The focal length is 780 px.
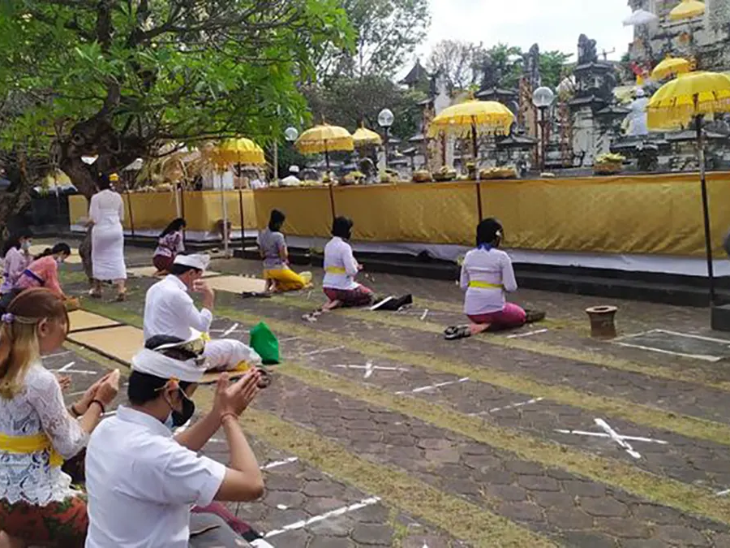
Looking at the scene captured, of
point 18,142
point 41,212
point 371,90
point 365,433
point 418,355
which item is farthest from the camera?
point 371,90

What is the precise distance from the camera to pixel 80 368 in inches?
298

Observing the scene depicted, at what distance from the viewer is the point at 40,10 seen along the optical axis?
31.2 ft

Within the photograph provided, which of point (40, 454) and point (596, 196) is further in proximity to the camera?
point (596, 196)

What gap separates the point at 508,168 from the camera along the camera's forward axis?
41.0ft

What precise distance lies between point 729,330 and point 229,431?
666 cm

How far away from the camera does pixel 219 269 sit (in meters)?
15.4

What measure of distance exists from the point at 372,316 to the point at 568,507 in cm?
557

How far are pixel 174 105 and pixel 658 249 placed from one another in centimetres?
682

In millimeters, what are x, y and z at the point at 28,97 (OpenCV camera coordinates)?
(-5789, -3048, 13105)

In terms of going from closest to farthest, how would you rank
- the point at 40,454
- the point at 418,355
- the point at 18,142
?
the point at 40,454 < the point at 418,355 < the point at 18,142

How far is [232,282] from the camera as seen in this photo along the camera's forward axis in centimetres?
1328

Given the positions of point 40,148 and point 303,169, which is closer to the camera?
point 40,148

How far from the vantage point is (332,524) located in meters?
4.05

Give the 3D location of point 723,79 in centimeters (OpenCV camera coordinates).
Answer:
(411, -223, 919)

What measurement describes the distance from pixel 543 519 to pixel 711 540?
77 cm

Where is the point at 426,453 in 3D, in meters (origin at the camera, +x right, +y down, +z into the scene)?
(0.39, 1.14, 5.00)

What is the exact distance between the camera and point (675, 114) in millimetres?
9941

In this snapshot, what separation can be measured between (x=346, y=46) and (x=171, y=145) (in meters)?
6.54

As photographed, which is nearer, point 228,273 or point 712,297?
point 712,297

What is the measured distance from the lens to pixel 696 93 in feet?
30.3

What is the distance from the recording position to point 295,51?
10448 millimetres

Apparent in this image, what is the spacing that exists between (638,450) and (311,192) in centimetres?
1148
